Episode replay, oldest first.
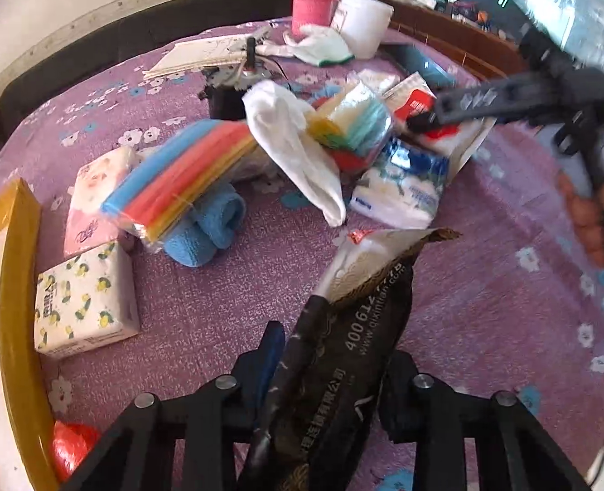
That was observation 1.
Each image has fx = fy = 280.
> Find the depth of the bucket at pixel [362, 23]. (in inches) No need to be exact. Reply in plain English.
About 12 inches.
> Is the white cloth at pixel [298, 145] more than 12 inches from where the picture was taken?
nope
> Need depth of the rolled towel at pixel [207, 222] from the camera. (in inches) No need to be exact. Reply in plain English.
5 inches or so.
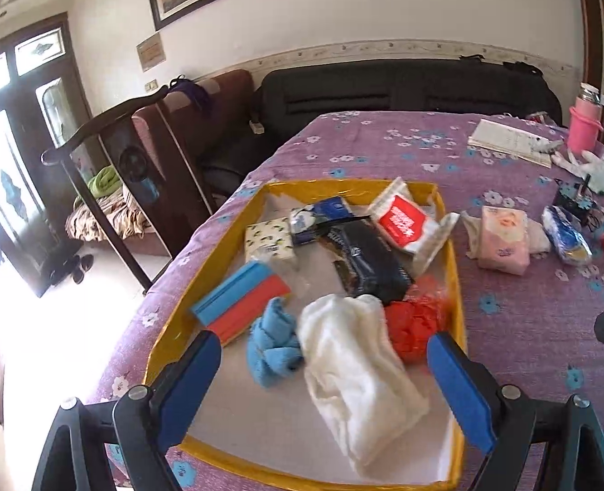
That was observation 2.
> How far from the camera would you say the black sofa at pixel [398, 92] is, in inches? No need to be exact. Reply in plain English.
52 inches from the camera.
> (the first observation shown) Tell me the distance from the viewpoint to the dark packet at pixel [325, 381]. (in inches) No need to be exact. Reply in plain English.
3 inches.
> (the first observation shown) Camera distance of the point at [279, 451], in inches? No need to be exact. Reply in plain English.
Maybe 2 inches.
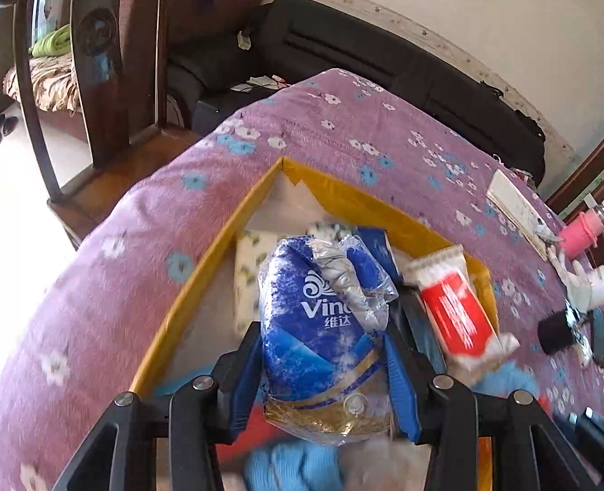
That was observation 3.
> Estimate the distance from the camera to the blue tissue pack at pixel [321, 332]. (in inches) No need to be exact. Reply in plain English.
I'd say 4 inches.
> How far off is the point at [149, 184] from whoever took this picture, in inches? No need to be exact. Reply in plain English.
Approximately 8 inches.
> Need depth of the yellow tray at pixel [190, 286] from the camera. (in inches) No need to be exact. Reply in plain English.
5 inches.
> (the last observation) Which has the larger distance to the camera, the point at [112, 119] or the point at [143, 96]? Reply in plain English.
Farther: the point at [143, 96]
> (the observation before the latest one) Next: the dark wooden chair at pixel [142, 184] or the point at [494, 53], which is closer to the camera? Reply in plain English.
The dark wooden chair at pixel [142, 184] is the nearer one.
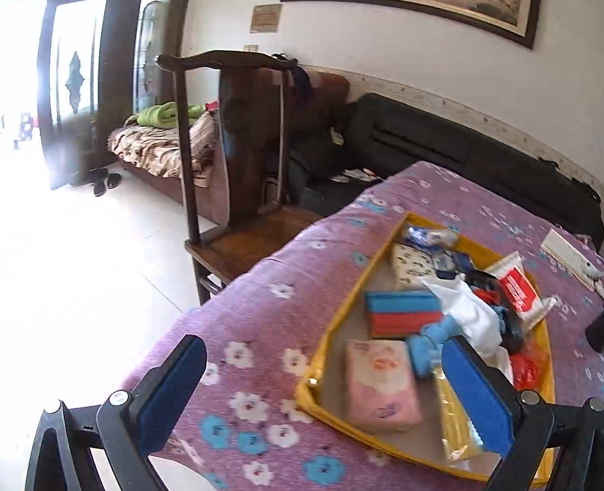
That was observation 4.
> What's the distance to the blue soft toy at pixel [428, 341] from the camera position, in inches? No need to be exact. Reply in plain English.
8 inches, roughly.
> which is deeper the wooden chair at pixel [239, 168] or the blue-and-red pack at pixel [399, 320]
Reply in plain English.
The farther one is the wooden chair.
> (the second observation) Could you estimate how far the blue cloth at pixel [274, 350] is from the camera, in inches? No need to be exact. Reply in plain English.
7 inches or so.
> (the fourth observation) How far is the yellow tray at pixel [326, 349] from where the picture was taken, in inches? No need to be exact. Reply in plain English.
Depth: 8 inches.
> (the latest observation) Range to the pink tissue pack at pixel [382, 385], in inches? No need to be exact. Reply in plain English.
Depth: 7 inches.
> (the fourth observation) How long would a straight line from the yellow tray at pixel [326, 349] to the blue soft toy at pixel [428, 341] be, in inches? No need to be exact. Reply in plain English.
The distance is about 4 inches.
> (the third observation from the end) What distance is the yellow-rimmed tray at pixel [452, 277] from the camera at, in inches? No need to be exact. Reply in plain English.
8 inches or so.
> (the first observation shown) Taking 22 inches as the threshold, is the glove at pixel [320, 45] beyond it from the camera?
nope
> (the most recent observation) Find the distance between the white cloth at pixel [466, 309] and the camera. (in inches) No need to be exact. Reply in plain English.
Its depth is about 9 inches.
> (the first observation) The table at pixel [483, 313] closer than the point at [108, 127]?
yep
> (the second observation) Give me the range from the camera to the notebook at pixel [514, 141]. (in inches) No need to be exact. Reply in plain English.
It's 18 inches away.
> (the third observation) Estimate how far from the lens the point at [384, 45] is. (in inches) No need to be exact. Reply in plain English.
Roughly 44 inches from the viewpoint.
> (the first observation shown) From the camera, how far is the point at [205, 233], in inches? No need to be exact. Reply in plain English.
Estimated at 5 inches.
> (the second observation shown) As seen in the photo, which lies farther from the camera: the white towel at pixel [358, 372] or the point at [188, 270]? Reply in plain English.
The point at [188, 270] is farther.
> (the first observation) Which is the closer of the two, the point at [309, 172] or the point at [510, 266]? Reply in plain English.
The closer one is the point at [309, 172].
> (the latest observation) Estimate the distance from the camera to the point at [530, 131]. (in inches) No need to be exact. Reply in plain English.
Somewhere near 48 inches.
